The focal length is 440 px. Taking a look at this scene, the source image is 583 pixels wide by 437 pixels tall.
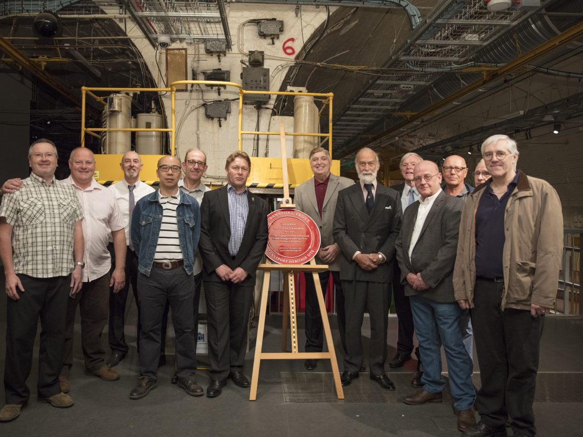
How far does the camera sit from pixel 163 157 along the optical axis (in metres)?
3.74

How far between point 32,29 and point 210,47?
5.14 meters

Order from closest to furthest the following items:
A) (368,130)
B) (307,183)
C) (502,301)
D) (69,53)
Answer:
1. (502,301)
2. (307,183)
3. (69,53)
4. (368,130)

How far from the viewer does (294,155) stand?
659cm

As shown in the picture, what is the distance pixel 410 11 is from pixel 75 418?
6.81 metres

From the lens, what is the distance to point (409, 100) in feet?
37.6

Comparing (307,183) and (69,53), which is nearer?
(307,183)

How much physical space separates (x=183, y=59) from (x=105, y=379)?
4.82 metres

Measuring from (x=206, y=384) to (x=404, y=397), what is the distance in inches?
68.3

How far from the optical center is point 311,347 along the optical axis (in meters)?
4.57

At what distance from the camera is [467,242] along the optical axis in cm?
312

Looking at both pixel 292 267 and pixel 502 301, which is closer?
pixel 502 301

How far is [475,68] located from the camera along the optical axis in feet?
26.8

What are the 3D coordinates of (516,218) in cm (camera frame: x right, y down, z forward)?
(143, 0, 284)

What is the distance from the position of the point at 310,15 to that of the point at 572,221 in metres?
9.38

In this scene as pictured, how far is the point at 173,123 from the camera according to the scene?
5374mm

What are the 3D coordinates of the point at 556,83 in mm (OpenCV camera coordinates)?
(6183, -3146, 10429)

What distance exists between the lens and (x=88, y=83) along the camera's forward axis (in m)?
12.5

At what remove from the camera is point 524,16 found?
618cm

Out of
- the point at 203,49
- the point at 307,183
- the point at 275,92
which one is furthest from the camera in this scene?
the point at 203,49

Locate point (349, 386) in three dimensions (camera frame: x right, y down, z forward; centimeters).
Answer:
(52, 150, 393)

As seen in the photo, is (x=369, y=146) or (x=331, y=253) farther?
(x=369, y=146)

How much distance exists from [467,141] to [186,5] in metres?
9.97
